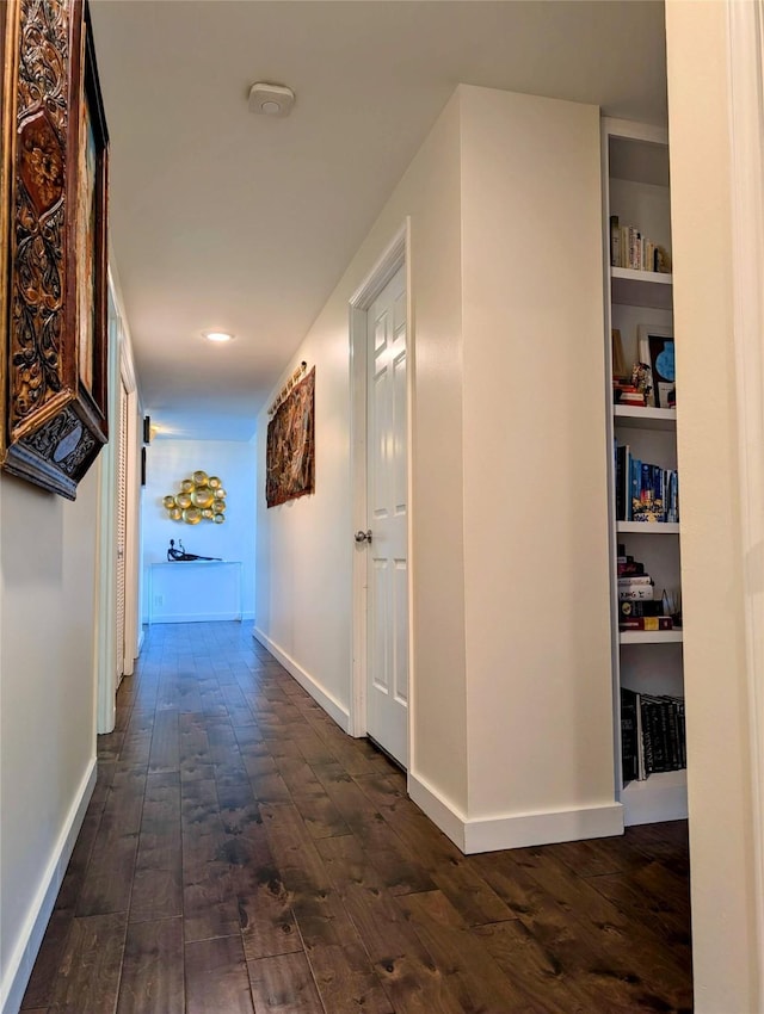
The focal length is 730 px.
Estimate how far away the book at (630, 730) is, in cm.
238.3
